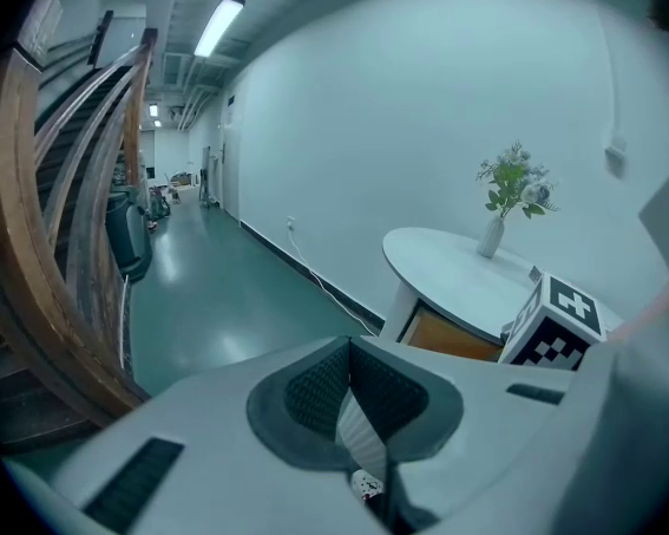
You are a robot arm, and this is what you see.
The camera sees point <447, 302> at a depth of 235 millimetres.
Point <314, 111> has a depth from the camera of 935 millimetres.
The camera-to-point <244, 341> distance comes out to 918 millimetres.
